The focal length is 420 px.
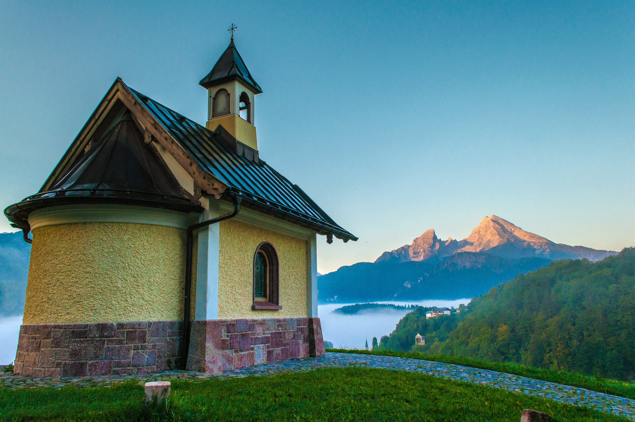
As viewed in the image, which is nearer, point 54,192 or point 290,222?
point 54,192

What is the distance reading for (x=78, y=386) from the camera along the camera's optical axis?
19.1ft

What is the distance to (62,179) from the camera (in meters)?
8.02

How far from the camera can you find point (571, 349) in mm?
63000

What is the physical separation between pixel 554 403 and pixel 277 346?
5610 millimetres

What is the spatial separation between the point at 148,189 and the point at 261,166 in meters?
5.17

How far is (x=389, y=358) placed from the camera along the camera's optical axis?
1080cm

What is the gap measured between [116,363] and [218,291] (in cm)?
207

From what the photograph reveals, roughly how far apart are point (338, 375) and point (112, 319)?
3885 millimetres

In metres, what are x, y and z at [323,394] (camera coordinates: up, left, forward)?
(-2.40, -0.07, 5.53)

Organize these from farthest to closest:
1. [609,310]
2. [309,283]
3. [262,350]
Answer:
[609,310], [309,283], [262,350]

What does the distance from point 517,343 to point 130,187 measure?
76535 mm

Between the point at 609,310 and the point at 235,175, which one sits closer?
the point at 235,175

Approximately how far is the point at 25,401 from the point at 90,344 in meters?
2.28

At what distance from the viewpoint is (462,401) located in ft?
17.7

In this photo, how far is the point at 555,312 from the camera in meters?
79.0

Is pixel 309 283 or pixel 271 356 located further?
pixel 309 283

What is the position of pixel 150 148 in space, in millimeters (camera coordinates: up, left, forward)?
(1293, 3435, 8703)

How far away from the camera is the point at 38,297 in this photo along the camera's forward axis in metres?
7.36

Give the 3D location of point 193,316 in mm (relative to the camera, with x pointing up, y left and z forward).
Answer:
(-1964, 2298, 7844)

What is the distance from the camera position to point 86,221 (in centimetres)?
731

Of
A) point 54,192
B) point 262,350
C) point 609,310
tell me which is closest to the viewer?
point 54,192

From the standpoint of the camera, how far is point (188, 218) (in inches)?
321
